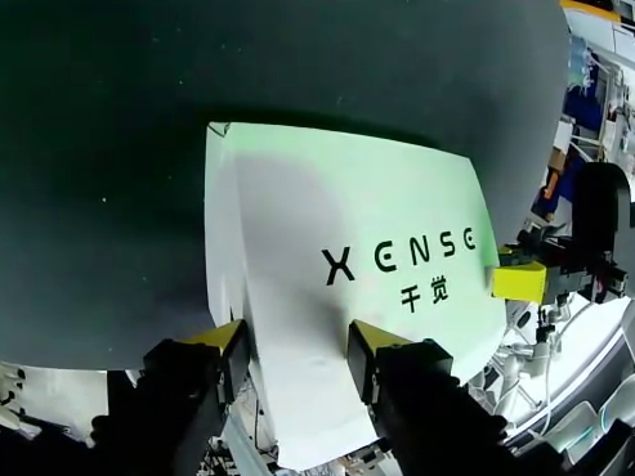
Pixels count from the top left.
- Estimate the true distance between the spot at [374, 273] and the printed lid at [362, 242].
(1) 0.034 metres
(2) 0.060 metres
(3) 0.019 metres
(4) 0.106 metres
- 3
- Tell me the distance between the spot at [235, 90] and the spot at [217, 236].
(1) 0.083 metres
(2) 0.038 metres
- 1
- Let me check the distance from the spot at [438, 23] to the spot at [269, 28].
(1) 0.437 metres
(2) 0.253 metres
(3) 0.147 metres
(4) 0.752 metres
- 3
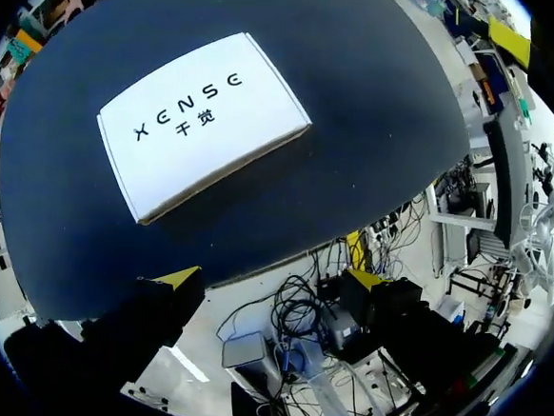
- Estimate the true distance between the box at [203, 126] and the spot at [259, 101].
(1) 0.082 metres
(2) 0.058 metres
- 2
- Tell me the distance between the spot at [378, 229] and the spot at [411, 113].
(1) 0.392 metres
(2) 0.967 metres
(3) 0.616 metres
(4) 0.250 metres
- 2
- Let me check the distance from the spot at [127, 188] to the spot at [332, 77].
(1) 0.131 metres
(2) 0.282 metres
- 2
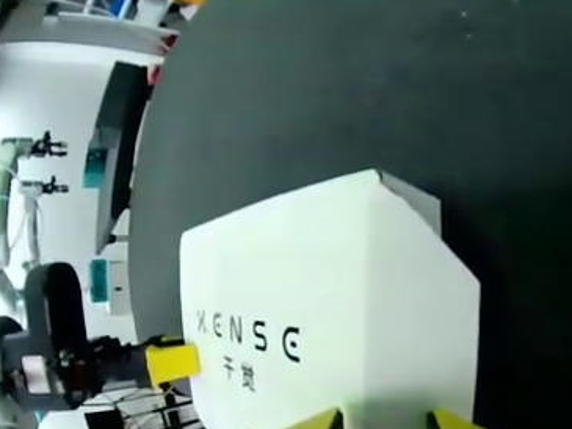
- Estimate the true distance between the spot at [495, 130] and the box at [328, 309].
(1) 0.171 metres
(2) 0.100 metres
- 2
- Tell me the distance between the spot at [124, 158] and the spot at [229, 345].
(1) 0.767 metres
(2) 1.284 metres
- 2
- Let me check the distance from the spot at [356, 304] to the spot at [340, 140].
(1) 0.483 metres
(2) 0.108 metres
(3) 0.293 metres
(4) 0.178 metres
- 2
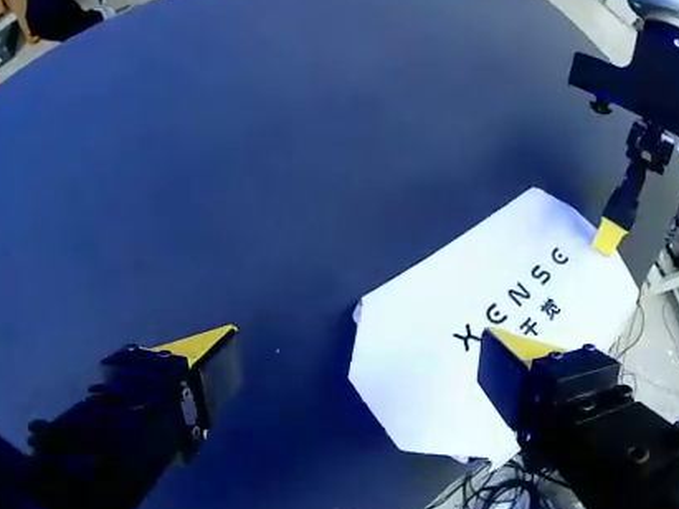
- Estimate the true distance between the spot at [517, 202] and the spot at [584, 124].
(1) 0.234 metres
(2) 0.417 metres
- 1
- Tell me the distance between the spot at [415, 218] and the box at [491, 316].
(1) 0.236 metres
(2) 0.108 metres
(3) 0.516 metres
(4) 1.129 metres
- 2
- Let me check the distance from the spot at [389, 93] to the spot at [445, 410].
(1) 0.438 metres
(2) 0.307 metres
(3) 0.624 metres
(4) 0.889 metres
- 2
